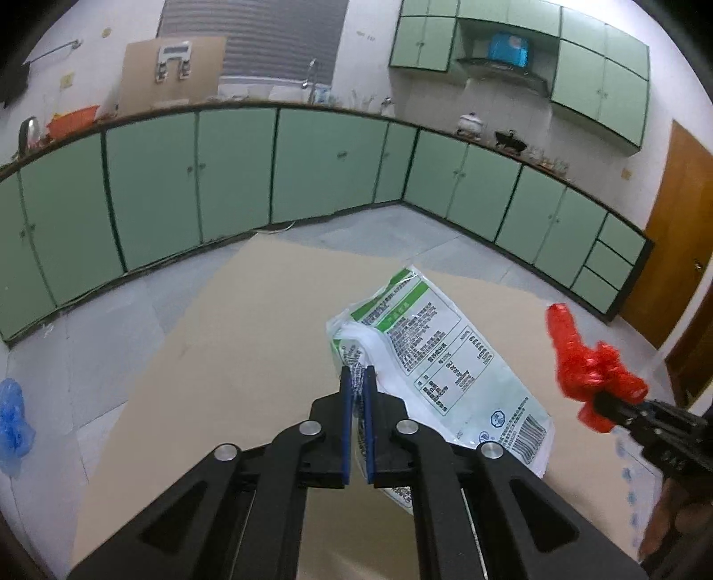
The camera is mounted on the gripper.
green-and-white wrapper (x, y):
column 437, row 357
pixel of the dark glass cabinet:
No dark glass cabinet in view.
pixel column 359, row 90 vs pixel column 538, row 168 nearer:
Pixel column 538, row 168.
